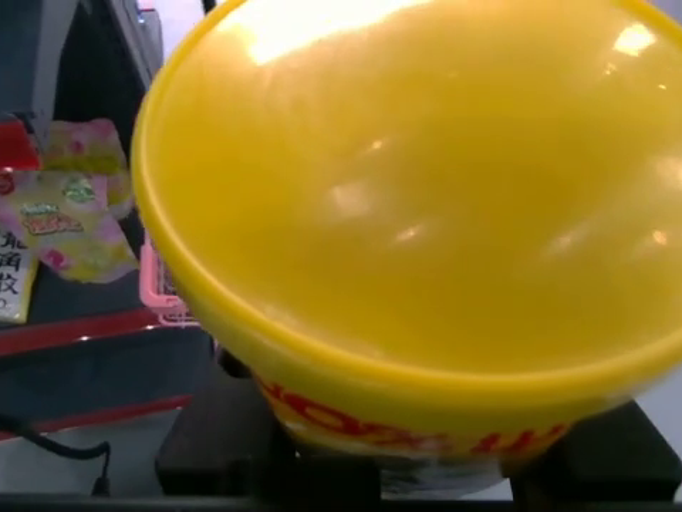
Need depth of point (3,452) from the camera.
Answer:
roughly 1.042 m
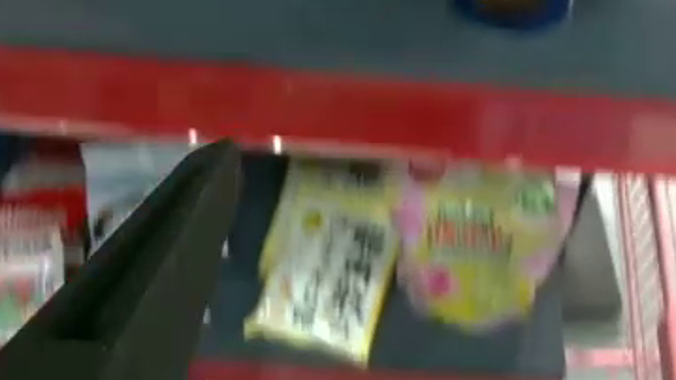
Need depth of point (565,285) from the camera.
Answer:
roughly 1.157 m
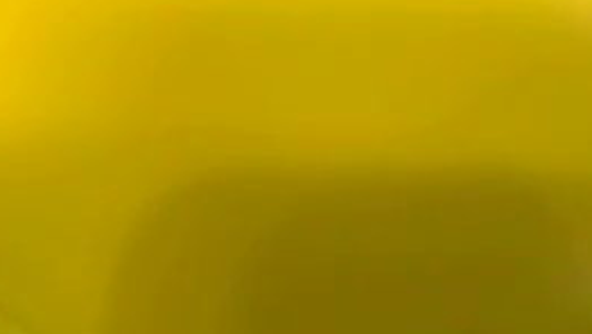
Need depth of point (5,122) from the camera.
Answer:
roughly 0.053 m
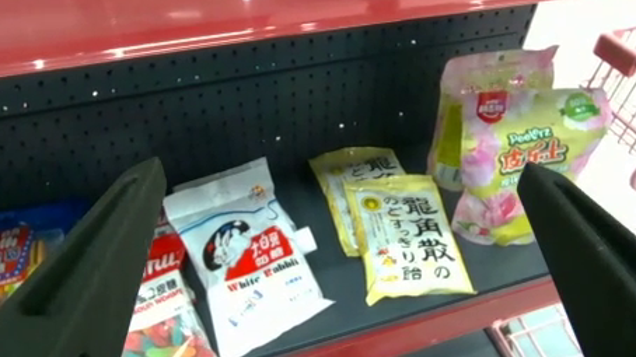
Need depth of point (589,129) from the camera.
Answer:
roughly 0.533 m
